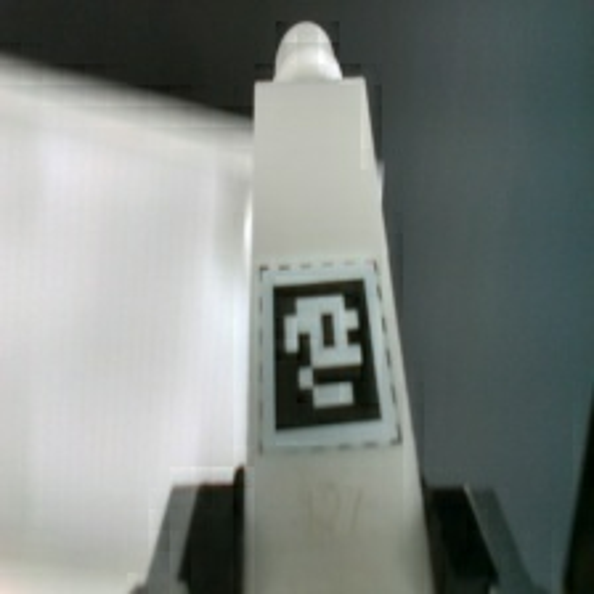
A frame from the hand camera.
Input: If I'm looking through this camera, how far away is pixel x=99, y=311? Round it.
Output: 21 centimetres
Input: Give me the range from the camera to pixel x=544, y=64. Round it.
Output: 24 centimetres
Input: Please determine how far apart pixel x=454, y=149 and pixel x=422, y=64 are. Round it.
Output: 3 centimetres
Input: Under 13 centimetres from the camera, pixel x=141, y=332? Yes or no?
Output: no
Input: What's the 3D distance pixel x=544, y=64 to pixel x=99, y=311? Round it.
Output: 25 centimetres
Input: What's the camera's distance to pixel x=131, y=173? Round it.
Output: 21 centimetres
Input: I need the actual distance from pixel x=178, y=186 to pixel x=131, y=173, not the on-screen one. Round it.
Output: 2 centimetres
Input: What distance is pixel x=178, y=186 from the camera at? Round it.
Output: 21 centimetres
